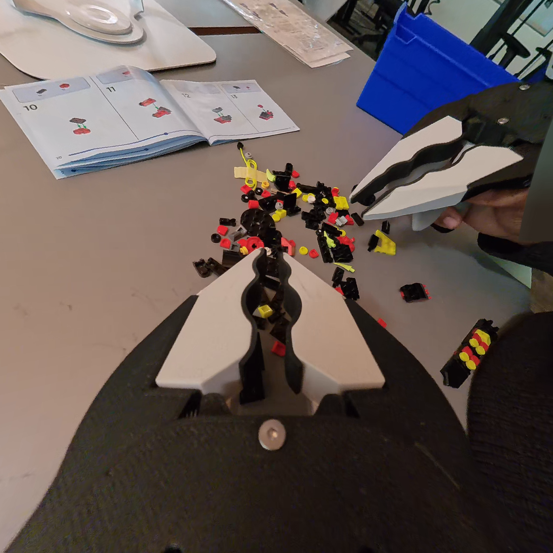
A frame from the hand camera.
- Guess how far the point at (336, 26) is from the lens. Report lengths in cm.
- Approx. 282.2 cm.
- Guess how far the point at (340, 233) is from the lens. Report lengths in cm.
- Approx. 23.4 cm.
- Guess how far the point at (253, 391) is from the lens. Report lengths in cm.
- Approx. 14.4 cm.
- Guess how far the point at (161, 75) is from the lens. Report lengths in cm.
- Approx. 26.8 cm.
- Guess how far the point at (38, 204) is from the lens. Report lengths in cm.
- Approx. 15.8 cm.
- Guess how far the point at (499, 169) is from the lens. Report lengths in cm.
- Approx. 15.2 cm.
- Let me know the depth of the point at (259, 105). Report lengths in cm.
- Approx. 30.1 cm.
